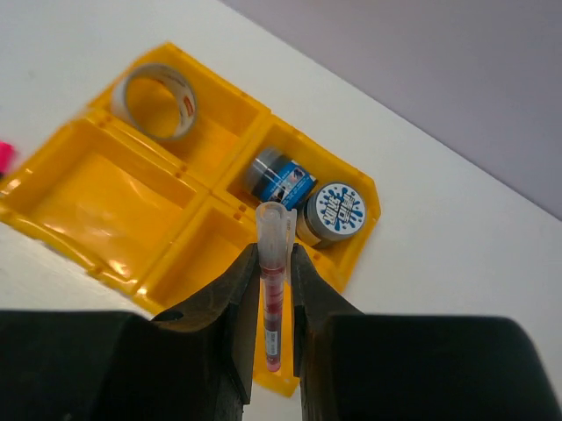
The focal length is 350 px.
What's the distance from my viewpoint to the surface at (432, 218) (centimeters)? Answer: roughly 49.2 cm
What's the distance from my viewpoint to the surface at (519, 291) (centimeters)? Answer: roughly 49.0 cm
What's the distance from my viewpoint to the surface at (491, 41) (centimeters)? Answer: roughly 39.0 cm
What's the distance from my viewpoint to the surface at (437, 76) (centimeters)? Answer: roughly 45.5 cm
What's the distance from my viewpoint to the surface at (176, 215) (centimeters)? Answer: roughly 39.5 cm
